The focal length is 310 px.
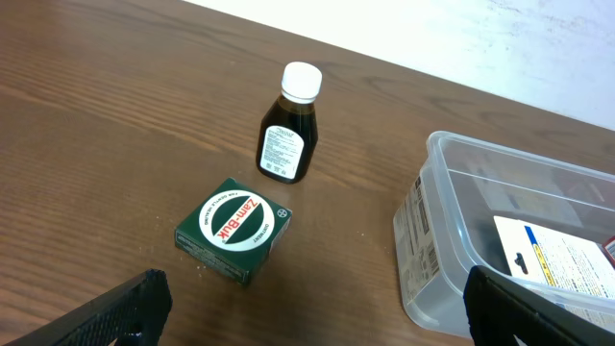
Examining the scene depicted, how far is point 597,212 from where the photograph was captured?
0.963 feet

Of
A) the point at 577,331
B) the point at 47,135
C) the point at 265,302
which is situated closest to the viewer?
the point at 577,331

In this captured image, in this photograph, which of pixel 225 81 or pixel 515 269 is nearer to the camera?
pixel 515 269

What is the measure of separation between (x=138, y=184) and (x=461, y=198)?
292 millimetres

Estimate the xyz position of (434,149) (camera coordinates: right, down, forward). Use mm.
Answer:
(93, -18, 234)

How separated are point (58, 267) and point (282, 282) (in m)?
0.153

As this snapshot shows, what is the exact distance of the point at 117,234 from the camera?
9.19 inches

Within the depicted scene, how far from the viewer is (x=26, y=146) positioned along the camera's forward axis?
267 mm

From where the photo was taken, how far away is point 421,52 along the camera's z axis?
562 millimetres

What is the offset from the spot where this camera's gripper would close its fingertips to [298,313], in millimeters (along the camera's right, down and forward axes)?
(-8, 68, 131)

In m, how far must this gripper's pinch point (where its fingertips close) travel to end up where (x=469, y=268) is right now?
0.116

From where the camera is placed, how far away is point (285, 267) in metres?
0.248

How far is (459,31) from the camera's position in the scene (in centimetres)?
52.9

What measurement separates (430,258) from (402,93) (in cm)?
35.2

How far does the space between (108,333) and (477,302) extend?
8.6 cm

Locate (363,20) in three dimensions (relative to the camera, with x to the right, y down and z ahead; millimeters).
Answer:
(93, -266, 539)

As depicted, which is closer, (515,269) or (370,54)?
(515,269)

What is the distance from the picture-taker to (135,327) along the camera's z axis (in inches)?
3.15

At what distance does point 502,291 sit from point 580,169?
0.270 meters

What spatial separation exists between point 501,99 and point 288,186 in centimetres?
49.4

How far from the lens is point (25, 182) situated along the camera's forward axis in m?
0.245

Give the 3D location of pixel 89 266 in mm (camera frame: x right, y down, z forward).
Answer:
(-152, 64, 213)

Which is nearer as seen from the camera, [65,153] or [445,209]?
[445,209]

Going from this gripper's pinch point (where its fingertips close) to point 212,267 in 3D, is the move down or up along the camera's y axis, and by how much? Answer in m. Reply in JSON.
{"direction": "down", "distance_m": 0.036}

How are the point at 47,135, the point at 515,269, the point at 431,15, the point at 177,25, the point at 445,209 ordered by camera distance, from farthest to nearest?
the point at 431,15 > the point at 177,25 > the point at 47,135 > the point at 515,269 > the point at 445,209

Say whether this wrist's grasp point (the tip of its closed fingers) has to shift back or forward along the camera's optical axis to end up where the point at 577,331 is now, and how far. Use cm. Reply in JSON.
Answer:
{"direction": "back", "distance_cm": 3.9}

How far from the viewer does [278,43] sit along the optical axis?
0.523 metres
